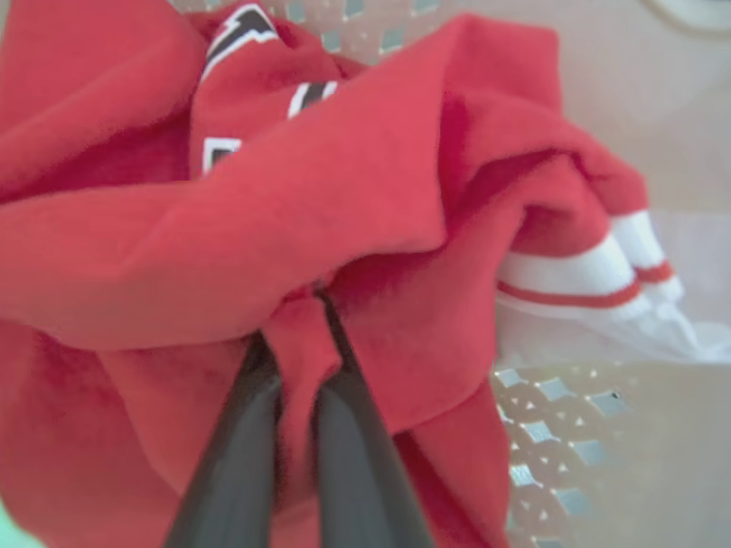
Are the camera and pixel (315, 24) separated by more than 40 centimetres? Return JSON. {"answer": false}
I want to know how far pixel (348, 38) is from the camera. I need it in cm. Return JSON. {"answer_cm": 21.5}
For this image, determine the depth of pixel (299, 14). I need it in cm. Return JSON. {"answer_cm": 20.4}
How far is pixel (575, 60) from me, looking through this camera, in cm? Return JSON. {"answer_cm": 27.3}
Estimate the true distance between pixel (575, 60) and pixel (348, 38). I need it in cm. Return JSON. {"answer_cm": 13.9}
